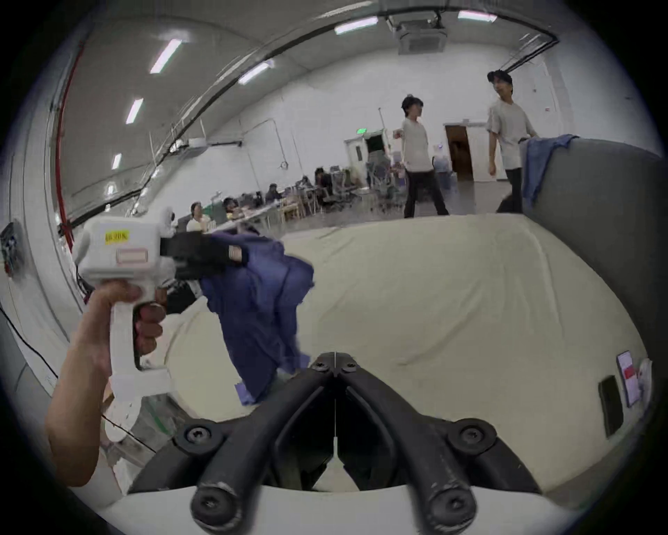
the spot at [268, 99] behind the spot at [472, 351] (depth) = 5.719 m.
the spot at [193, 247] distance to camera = 0.210 m.
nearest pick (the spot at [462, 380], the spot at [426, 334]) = The spot at [462, 380].
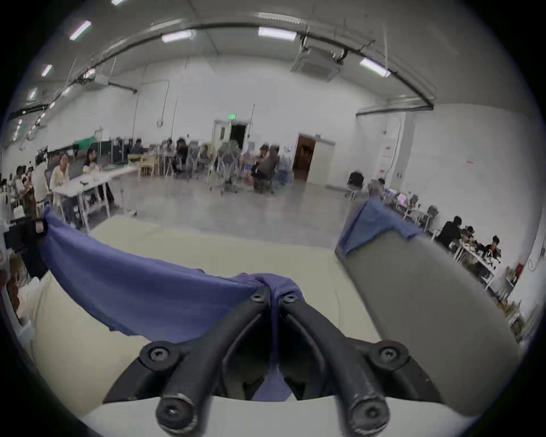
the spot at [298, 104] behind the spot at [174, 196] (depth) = 2.604 m.
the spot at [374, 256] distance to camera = 0.758 m.
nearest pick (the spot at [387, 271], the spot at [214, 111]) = The spot at [387, 271].
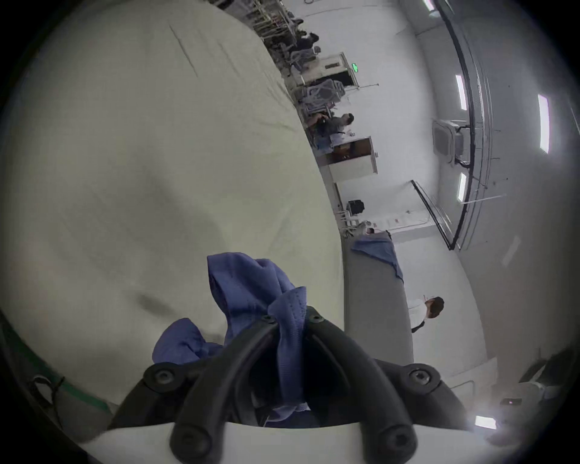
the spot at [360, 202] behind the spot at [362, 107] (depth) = 2.028 m.
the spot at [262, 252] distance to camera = 0.379 m.
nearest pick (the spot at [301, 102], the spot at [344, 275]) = The spot at [344, 275].
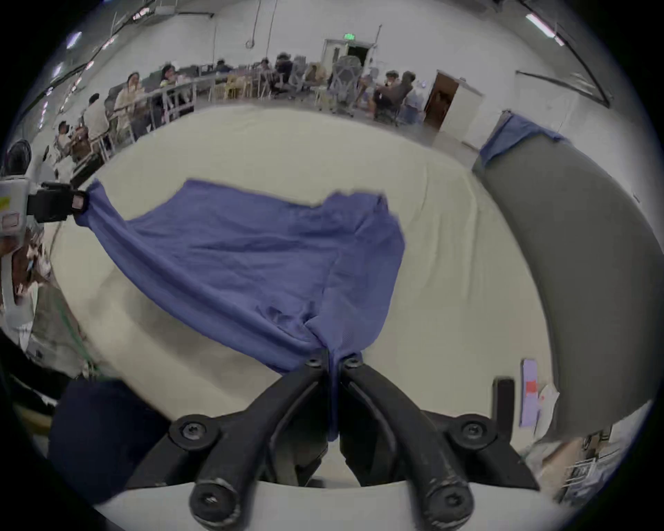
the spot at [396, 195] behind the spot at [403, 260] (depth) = 0.142 m.
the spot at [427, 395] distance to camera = 0.232 m.
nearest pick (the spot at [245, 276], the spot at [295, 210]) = The spot at [245, 276].
